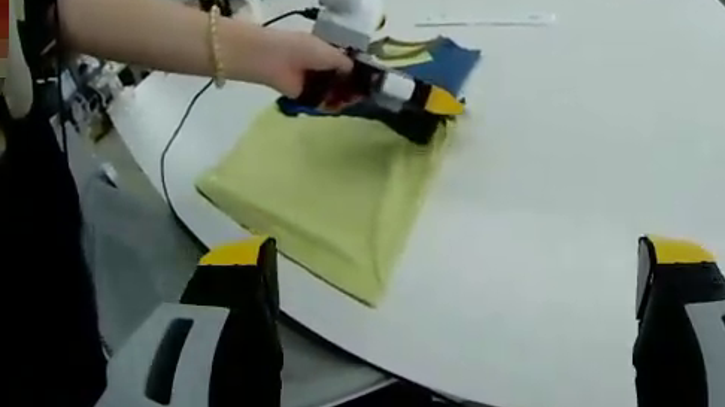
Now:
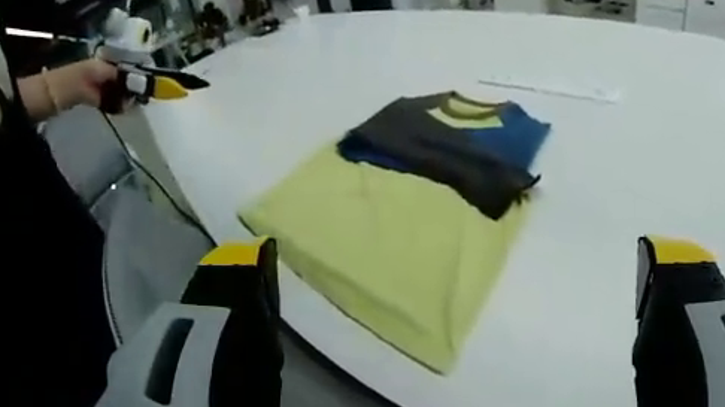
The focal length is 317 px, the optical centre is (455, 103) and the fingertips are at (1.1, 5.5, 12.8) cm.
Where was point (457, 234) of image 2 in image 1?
[384, 165]
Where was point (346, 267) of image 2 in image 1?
[284, 211]
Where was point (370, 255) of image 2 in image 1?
[305, 196]
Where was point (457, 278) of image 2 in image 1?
[383, 206]
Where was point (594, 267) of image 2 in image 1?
[529, 184]
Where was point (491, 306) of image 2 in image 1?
[420, 231]
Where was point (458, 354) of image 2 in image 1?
[387, 283]
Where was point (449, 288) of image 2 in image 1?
[375, 217]
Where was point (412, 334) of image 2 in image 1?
[341, 266]
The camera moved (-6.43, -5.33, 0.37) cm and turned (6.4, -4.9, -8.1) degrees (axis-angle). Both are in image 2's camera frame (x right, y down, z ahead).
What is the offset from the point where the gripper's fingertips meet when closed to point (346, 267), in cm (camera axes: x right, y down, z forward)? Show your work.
Match in image 1: (284, 211)
Lens distortion: too large to triangulate
Depth by eye ≈ 30.4 cm
Right of the camera ≈ -12.2 cm
Down from the camera ≈ 18.3 cm
Offset = (right, down, depth) − fingertips = (-12.2, 18.3, 30.4) − (1.1, 5.5, 12.8) = (-13.3, 12.8, 17.6) cm
Between the fingers? no
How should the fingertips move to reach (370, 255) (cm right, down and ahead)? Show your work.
Match in image 1: (305, 196)
Lens distortion: too large to triangulate
Depth by eye ≈ 32.0 cm
Right of the camera ≈ -9.6 cm
Down from the camera ≈ 17.3 cm
Offset = (right, down, depth) − fingertips = (-9.6, 17.3, 32.0) − (1.1, 5.5, 12.8) = (-10.7, 11.8, 19.2) cm
Between the fingers? no
